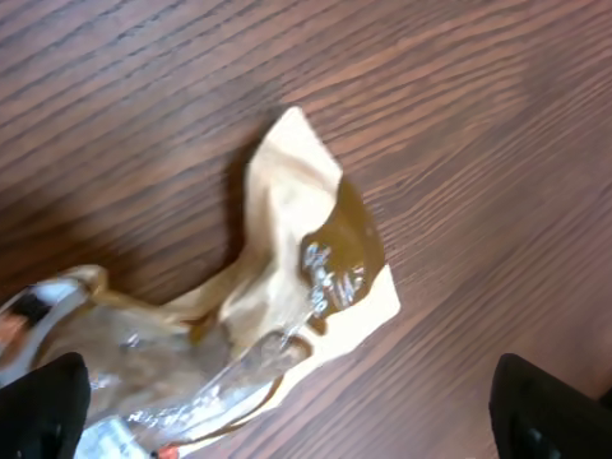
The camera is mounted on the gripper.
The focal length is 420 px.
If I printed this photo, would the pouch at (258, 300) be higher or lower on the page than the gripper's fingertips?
higher
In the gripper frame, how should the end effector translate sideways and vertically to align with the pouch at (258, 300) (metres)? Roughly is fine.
left: 0.01 m, down: 0.04 m
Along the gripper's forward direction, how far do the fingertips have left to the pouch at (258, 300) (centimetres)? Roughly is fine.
8 cm
